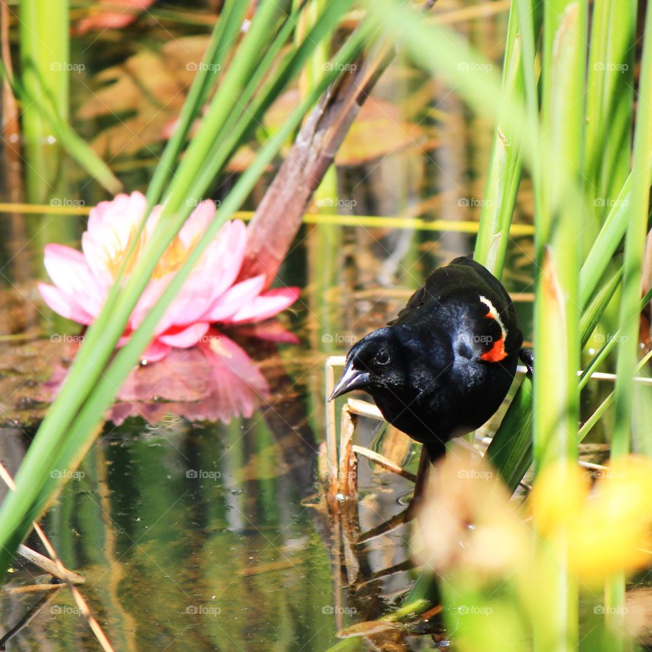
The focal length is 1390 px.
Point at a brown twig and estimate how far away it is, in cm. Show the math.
Position in the image: (308, 166)
Endpoints: (244, 276), (383, 42)
Span in pixels = √((383 - 244)² + (276 - 42)²) = 272 px
Actual span ≈ 13.9 cm
Depth = focal length × actual span / span in pixels = 1390 × 13.9 / 272 = 71.0 cm
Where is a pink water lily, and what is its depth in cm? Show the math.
Position in the image: (193, 294)
Endpoints: (45, 257), (297, 296)
Span in pixels = √((297 - 45)² + (296 - 257)²) = 255 px
Actual span ≈ 12.1 cm
Depth = focal length × actual span / span in pixels = 1390 × 12.1 / 255 = 66.0 cm
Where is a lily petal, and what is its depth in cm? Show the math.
Position in the image: (266, 305)
Endpoints: (228, 322), (300, 289)
Span in pixels = √((300 - 228)² + (322 - 289)²) = 79 px
Actual span ≈ 3.9 cm
Depth = focal length × actual span / span in pixels = 1390 × 3.9 / 79 = 68.6 cm
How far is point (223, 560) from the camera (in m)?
0.504
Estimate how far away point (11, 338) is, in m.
0.677
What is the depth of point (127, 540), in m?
0.515
